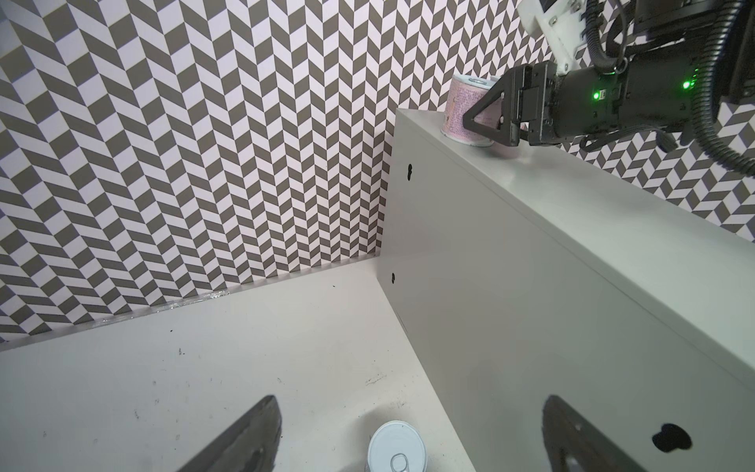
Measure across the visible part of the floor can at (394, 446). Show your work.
Real size ≈ 7.3 cm
Endpoints: (368, 446), (425, 446)
Apparent size = 425 - 368 = 57 px
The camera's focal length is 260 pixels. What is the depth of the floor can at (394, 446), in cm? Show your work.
Distance from the camera = focal length × real size / apparent size = 260 × 7.3 / 57 = 33.3 cm
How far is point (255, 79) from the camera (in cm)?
41.3
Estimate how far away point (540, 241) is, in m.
0.232
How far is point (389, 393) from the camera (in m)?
0.442
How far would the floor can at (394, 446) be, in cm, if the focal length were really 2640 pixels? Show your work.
Distance from the camera = focal length × real size / apparent size = 2640 × 7.3 / 57 = 338.1 cm
